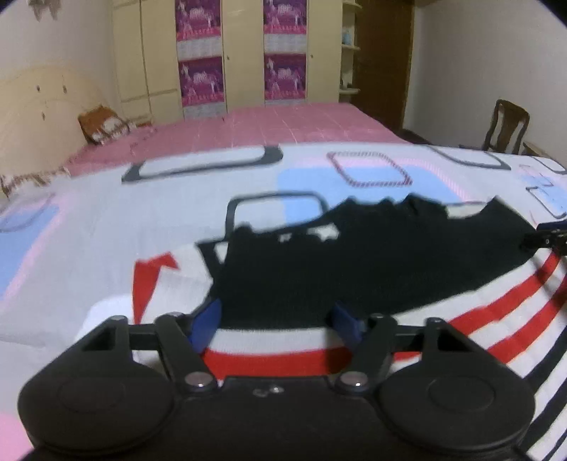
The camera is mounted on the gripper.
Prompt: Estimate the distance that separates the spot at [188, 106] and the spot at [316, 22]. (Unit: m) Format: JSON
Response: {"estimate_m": 1.39}

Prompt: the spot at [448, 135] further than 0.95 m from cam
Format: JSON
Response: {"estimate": true}

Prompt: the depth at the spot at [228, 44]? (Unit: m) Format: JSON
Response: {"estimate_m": 1.76}

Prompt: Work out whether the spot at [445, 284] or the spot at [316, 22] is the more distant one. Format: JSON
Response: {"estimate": "spot at [316, 22]"}

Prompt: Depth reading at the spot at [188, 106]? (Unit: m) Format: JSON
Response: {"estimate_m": 2.03}

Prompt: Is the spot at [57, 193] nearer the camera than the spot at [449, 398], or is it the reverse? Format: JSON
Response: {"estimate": "spot at [449, 398]"}

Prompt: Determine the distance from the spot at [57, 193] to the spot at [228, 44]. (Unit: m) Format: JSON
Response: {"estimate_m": 2.14}

